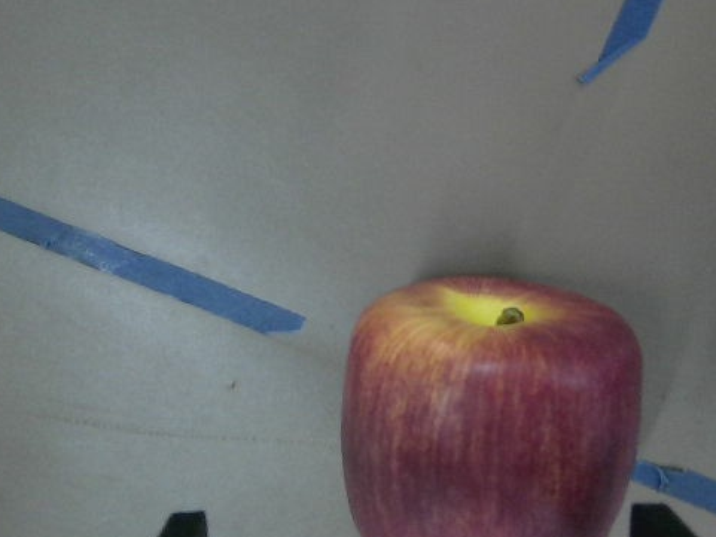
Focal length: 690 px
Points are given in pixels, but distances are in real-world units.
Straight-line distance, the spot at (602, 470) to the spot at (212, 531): 134 mm.
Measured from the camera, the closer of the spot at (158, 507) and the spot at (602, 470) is the spot at (602, 470).
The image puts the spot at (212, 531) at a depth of 225 mm.
